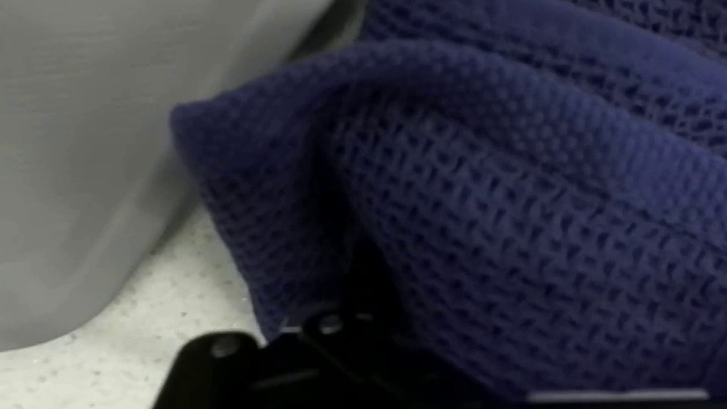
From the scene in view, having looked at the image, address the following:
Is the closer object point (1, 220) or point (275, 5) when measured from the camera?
point (275, 5)

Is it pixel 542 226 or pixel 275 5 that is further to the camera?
pixel 275 5

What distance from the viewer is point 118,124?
164mm

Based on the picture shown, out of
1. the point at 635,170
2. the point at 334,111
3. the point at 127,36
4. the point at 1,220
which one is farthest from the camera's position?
the point at 1,220

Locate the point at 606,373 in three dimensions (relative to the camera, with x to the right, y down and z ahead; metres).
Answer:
(0.045, 0.032, 0.109)

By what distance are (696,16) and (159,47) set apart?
0.128 metres

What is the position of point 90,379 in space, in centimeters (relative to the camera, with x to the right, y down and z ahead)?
(-8.9, 5.8, 21.2)

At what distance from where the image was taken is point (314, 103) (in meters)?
0.123

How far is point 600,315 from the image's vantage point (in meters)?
0.107

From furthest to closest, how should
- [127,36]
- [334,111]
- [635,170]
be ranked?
1. [127,36]
2. [334,111]
3. [635,170]

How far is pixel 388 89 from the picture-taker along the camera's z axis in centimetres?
11.8

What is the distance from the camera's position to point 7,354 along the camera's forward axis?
0.684ft

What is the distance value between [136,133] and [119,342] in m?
0.076

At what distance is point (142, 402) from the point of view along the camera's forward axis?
8.52 inches

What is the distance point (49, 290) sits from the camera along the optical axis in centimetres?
18.2

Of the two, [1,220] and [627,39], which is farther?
[1,220]

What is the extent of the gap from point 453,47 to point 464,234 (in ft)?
0.115

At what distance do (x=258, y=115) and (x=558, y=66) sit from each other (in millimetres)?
60

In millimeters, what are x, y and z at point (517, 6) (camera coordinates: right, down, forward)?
(30, -39, 115)

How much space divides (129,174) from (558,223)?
118 mm

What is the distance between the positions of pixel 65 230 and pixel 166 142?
4.3 centimetres

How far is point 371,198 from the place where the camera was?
12.1cm

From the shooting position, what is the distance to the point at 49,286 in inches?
7.18
